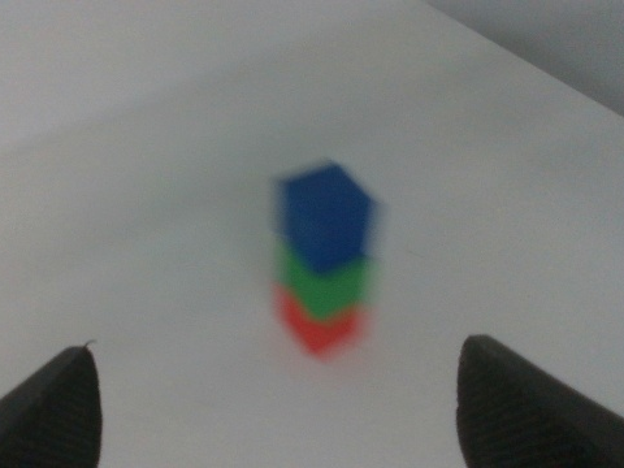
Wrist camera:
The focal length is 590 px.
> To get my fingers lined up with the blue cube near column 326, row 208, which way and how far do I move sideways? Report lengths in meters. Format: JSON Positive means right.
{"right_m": 0.042}
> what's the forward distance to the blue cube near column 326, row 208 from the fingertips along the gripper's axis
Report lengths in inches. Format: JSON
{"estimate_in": 10.5}
